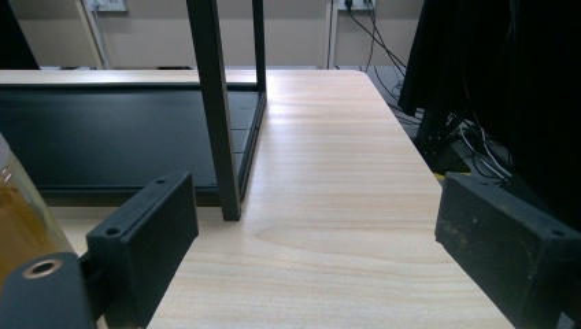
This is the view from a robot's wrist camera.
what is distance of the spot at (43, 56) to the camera Around 132 cm
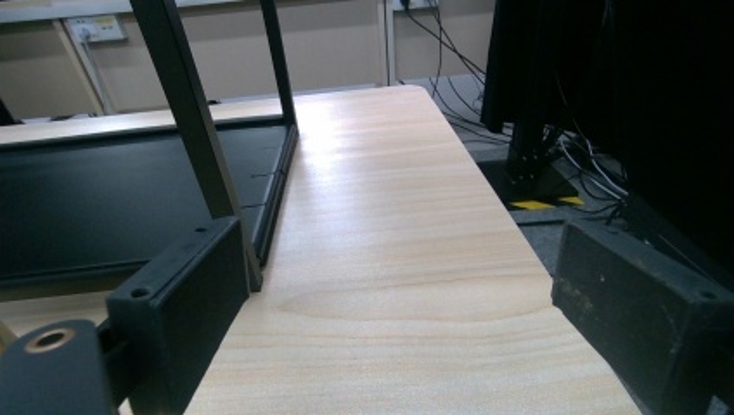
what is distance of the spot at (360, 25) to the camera Around 124 cm
